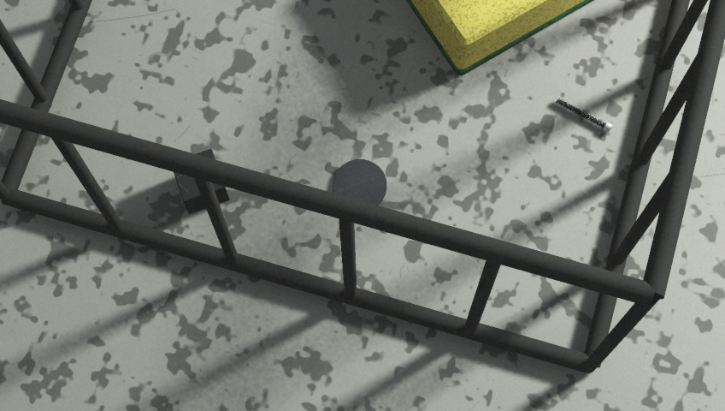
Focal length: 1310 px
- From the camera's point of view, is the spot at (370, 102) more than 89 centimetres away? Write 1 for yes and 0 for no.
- 0
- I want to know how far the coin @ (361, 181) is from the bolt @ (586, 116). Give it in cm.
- Best guess: 10.5 centimetres.
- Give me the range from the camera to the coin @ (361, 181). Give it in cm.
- Looks like 57.7 centimetres.
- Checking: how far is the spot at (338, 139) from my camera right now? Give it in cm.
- It's about 58.5 centimetres away.
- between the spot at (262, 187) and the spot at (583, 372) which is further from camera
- That would be the spot at (583, 372).
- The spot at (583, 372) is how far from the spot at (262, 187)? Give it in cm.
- About 18.3 centimetres.
